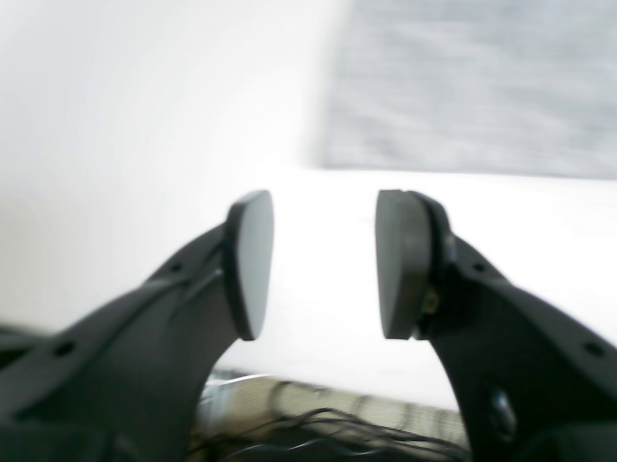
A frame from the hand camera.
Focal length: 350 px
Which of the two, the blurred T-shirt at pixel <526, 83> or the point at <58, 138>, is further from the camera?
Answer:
The point at <58, 138>.
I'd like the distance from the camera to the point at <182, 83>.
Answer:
0.287 m.
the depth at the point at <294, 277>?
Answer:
0.217 m.
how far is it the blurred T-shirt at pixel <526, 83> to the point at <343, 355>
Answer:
0.193 m.
